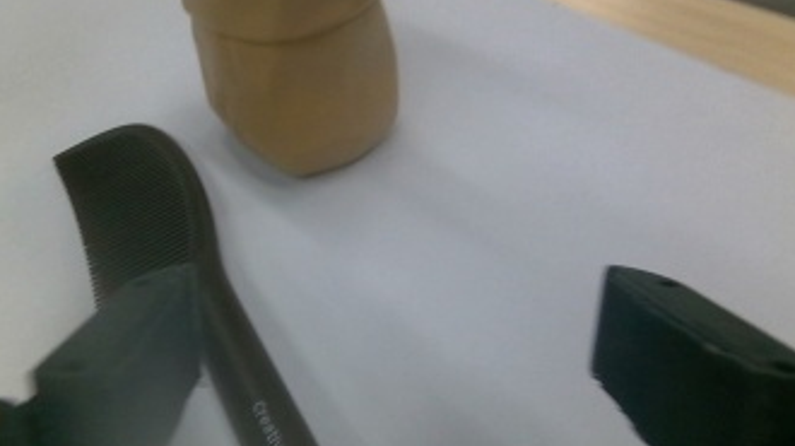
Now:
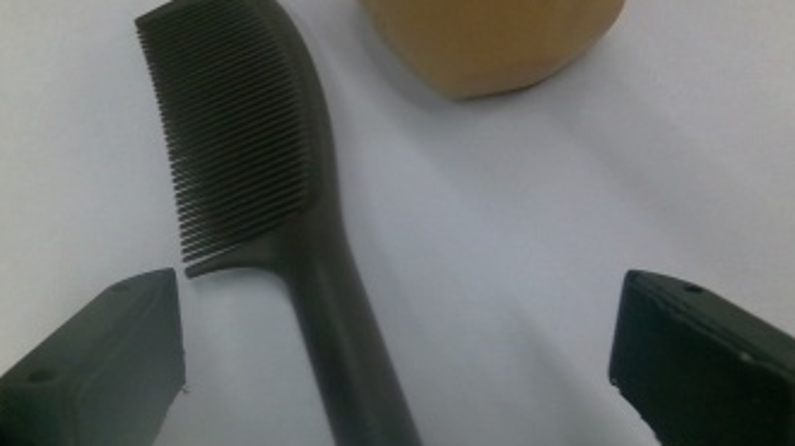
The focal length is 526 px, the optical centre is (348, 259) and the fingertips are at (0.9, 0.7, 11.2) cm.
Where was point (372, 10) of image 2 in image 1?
[233, 125]
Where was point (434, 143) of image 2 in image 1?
[291, 210]
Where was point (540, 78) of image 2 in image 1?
[356, 154]
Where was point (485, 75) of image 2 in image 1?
[314, 154]
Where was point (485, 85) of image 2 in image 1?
[317, 162]
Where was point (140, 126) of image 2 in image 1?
[58, 229]
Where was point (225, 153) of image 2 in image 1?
[128, 233]
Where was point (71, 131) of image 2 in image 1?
out of view
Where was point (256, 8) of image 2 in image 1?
[149, 138]
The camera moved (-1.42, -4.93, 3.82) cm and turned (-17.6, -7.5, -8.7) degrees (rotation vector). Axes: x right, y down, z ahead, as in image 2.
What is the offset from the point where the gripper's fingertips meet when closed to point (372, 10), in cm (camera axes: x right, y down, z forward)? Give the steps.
Same point in image 1: (233, 125)
Lens distortion: small
Without the rotation = (233, 125) rotated by (17.6, 7.5, 8.7) degrees = (330, -77)
Disparity in y = -77 - 10 = -87 px
Pixels from centre = -77 - 259 = -336 px
Depth = (focal length · move down - pixels from centre · move ahead) / disparity = (526 · (-4.93) - (-336) · 3.82) / (-87) = (-2593.18 - (-1283.52)) / (-87) = -1309.66 / (-87) = 15.1 cm
Right of the camera = (x - centre x) · depth / focal length = (372 - 348) · 15.1 / 526 = 0.7 cm
Down from the camera = (y - centre y) · depth / focal length = (10 - 259) · 15.1 / 526 = -7.1 cm
Offset = (right, down, depth) - fingertips = (0.7, -7.1, 15.1) - (0.9, 0.7, 11.2) = (-0.2, -7.8, 3.9) cm
Would the fingertips close on that exact spot? no
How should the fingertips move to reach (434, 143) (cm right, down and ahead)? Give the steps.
Same point in image 1: (291, 210)
Lens distortion: small
Without the rotation = (291, 210) rotated by (17.6, 7.5, 8.7) degrees = (380, 34)
Disparity in y = 34 - 143 = -109 px
Pixels from centre = 34 - 259 = -225 px
Depth = (focal length · move down - pixels from centre · move ahead) / disparity = (526 · (-4.93) - (-225) · 3.82) / (-109) = (-2593.18 - (-859.5)) / (-109) = -1733.68 / (-109) = 15.9 cm
Right of the camera = (x - centre x) · depth / focal length = (434 - 348) · 15.9 / 526 = 2.6 cm
Down from the camera = (y - centre y) · depth / focal length = (143 - 259) · 15.9 / 526 = -3.5 cm
Offset = (right, down, depth) - fingertips = (2.6, -3.5, 15.9) - (0.9, 0.7, 11.2) = (1.7, -4.2, 4.7) cm
Would the fingertips close on that exact spot? no
